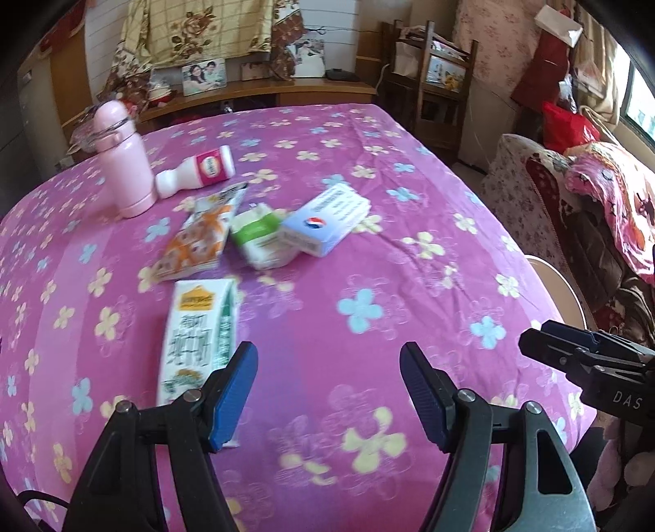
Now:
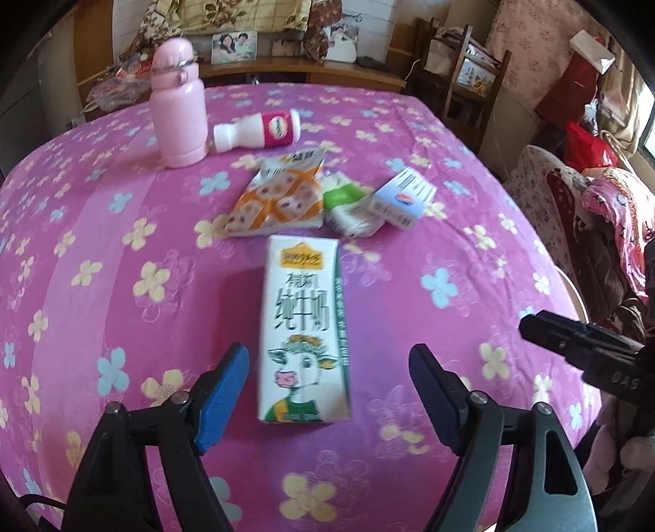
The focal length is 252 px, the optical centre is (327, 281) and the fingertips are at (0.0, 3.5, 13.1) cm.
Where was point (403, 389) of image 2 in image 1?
[306, 420]
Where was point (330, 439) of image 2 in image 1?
[231, 461]
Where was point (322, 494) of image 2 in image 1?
[232, 508]
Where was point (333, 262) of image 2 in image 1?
[221, 302]
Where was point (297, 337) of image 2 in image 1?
[184, 371]
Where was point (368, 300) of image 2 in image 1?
[275, 331]
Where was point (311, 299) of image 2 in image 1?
[197, 338]
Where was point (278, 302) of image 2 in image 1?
[172, 342]
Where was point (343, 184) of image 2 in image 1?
[263, 215]
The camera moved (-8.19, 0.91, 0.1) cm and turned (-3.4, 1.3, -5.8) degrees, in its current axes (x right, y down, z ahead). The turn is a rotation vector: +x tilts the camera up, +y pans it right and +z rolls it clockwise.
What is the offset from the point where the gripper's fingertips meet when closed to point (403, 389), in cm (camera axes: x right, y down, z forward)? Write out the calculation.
In image 1: (306, 420)
Lens distortion: too large to triangulate
Depth: about 16.0 cm
Right of the camera: about 5.4 cm
Down from the camera: about 7.6 cm
From the fingertips = (right, down, depth) - fingertips = (5.4, 7.6, 16.0) - (0.0, 3.5, 13.1) = (5.4, 4.1, 2.9) cm
Between the fingers? no
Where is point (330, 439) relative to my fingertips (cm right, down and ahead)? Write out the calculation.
In image 1: (231, 461)
Lens distortion: too large to triangulate
Depth: about 13.6 cm
Right of the camera: about 0.2 cm
Down from the camera: about 10.0 cm
From the fingertips = (right, down, depth) - fingertips = (0.2, 10.0, 13.6) - (0.0, 3.5, 13.1) = (0.2, 6.5, 0.5) cm
Between the fingers? no
